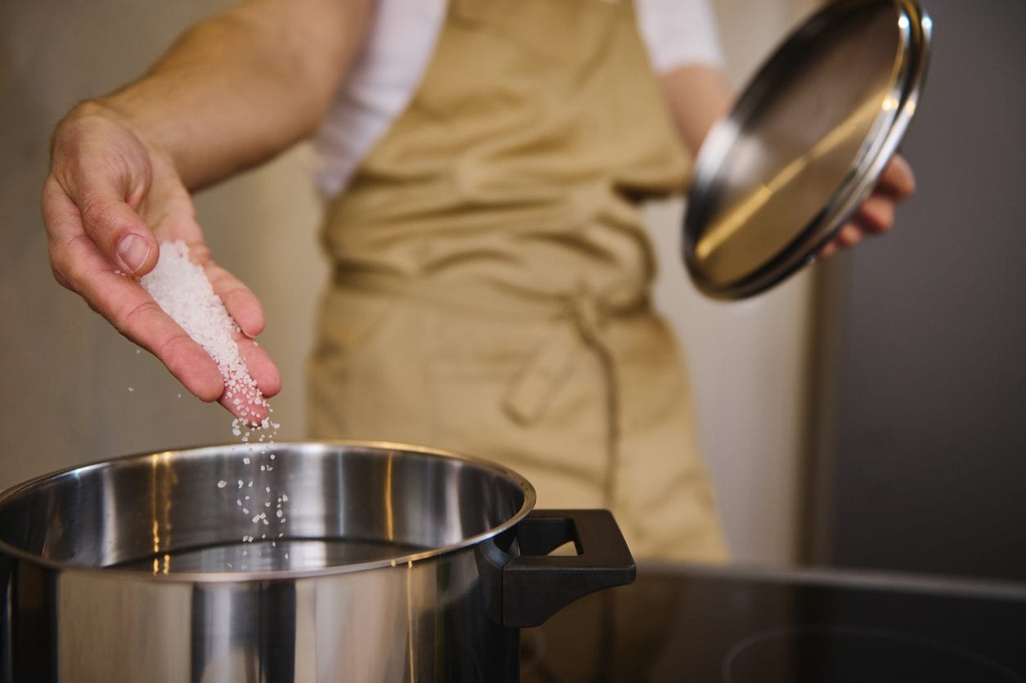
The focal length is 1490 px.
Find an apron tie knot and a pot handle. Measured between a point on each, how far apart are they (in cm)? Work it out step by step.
Apron tie knot: pixel (556, 357), depth ≈ 126.8 cm
Pot handle: pixel (560, 571), depth ≈ 65.1 cm
Gap across the image ≈ 8.9 cm
Depth gap = 126.8 − 65.1 = 61.7 cm
Distance = √(gap across the image² + depth gap²) = √(8.9² + 61.7²) = 62.3 cm
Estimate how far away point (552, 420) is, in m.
1.273
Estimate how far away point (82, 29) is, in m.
0.898
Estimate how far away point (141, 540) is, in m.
0.739
